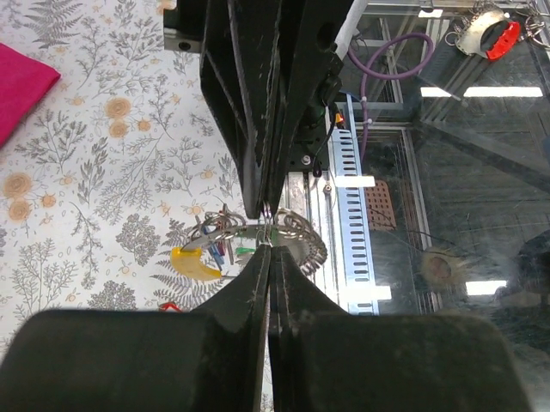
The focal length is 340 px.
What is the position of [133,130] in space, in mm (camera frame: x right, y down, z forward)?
(-221, -123, 512)

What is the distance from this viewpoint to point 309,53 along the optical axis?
122mm

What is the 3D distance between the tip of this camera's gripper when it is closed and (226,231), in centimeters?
2.7

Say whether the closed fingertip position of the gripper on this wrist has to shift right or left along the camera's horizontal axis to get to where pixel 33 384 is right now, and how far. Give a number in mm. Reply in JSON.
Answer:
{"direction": "left", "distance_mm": 18}

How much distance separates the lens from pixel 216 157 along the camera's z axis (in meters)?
0.50

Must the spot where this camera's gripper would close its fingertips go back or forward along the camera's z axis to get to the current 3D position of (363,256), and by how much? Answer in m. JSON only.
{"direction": "forward", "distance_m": 0.310}

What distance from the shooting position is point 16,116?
1.623 ft

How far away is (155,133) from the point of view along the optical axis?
0.51m

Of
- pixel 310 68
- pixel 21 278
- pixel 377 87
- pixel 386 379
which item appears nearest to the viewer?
pixel 386 379

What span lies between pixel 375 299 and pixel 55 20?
707 mm

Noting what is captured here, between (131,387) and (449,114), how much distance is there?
2.065 ft

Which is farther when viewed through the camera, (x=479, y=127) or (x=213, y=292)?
(x=479, y=127)

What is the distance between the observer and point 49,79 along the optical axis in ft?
1.71

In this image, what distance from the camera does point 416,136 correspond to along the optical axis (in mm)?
534

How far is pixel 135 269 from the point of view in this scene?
1.441 ft

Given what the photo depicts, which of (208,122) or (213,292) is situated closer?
(213,292)

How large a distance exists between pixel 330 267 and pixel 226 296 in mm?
379

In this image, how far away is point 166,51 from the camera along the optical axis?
22.46 inches

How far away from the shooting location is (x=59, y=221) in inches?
18.00

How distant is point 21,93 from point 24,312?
329 mm

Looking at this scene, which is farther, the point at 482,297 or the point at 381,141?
the point at 381,141

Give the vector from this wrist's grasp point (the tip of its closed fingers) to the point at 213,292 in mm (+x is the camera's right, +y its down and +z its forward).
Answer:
(-79, 88, 285)

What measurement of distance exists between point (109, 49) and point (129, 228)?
0.33m

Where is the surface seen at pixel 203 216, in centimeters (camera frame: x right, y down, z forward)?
(-10.3, 0.9, 46.9)

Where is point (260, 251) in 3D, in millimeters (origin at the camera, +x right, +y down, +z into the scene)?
(-6, 16, 129)

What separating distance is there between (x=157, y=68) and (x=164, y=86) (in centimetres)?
4.1

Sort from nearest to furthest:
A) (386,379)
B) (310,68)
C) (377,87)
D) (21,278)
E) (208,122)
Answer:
(386,379) → (310,68) → (21,278) → (208,122) → (377,87)
